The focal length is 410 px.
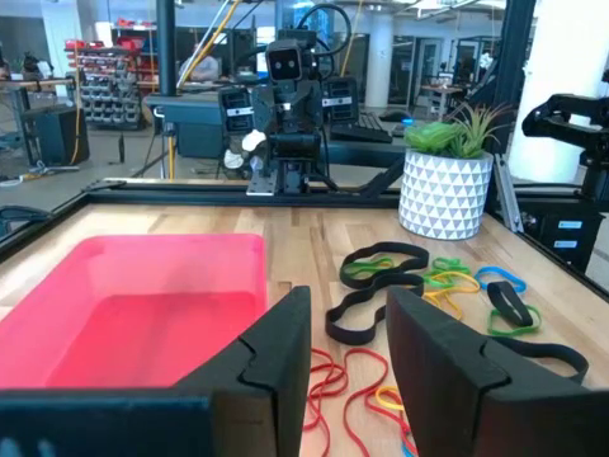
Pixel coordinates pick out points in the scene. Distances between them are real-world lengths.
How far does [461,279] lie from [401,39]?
3.187 meters

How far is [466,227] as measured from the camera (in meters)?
0.488

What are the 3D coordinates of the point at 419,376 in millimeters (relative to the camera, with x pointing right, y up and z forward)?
(23, -30, 81)

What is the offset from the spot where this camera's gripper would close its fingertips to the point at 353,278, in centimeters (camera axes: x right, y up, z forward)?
(3.5, -2.9, 29.1)

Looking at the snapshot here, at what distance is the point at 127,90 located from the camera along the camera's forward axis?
3.635 m

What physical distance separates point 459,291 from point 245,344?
0.351m

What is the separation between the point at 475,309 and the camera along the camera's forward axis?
1.178 ft

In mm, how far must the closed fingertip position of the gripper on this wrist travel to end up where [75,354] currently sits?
267

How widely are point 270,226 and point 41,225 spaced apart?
263mm

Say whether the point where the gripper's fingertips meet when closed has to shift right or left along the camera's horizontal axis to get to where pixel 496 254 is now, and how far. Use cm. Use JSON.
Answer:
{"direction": "right", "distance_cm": 19.9}

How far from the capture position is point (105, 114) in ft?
12.109

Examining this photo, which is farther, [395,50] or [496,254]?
[395,50]

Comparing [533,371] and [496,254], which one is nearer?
[533,371]

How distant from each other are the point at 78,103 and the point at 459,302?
3643 mm

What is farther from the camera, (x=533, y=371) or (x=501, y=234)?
(x=501, y=234)

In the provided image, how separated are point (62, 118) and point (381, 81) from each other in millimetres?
2491

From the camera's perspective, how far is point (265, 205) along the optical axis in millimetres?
554

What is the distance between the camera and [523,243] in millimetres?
471

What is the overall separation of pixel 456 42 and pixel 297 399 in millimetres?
3583

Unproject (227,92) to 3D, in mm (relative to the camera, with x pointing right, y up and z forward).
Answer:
(-104, 185, 562)

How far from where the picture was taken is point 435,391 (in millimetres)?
74

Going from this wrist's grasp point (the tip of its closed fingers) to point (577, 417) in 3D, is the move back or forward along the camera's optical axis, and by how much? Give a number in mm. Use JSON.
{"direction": "back", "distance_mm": 69}

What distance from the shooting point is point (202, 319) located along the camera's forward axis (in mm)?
336

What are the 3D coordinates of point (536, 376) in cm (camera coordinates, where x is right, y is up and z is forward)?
(3.5, -2.2, 6.0)

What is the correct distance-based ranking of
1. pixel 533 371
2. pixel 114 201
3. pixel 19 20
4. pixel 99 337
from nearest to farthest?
pixel 533 371 → pixel 99 337 → pixel 114 201 → pixel 19 20

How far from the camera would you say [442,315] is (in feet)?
0.280

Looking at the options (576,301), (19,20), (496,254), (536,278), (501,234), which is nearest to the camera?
(576,301)
